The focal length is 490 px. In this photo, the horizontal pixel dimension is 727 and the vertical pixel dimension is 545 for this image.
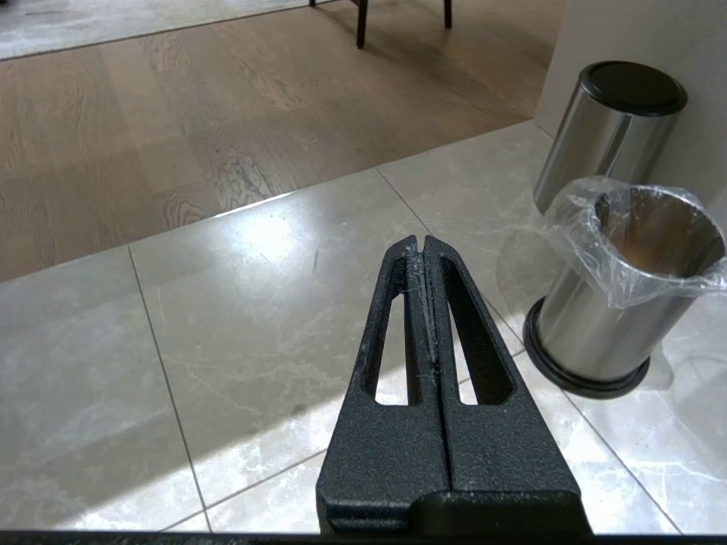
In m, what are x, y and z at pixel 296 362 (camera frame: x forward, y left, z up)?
(0.891, 0.119, -0.162)

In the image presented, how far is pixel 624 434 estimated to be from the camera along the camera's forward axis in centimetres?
80.4

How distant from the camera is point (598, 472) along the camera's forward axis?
2.502 feet

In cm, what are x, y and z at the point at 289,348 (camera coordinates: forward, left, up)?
(91.0, 13.3, -14.0)

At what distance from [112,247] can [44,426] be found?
40.3 centimetres

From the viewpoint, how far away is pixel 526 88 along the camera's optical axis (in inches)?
62.14

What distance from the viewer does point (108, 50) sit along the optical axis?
1.716m

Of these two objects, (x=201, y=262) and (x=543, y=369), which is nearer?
(x=543, y=369)

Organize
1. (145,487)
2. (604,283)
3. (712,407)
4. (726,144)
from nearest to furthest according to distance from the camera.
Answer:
1. (604,283)
2. (145,487)
3. (712,407)
4. (726,144)

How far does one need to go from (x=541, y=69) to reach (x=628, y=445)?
52.05 inches

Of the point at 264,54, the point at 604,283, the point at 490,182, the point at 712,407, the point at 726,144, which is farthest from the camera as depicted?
the point at 264,54

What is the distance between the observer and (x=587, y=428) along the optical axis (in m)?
0.810

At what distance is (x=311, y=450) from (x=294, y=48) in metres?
1.444

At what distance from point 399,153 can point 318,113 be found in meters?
0.300

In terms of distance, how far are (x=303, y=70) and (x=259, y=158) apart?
1.626ft

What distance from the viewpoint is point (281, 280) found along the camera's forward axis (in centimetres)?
101.6

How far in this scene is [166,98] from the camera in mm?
1507

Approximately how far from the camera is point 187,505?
728mm

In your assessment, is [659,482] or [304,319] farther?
[304,319]

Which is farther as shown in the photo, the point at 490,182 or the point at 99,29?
the point at 99,29

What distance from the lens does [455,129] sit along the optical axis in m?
1.406

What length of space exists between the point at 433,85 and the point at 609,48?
0.582m

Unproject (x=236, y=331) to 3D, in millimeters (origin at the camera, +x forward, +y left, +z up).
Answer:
(931, 235, -111)
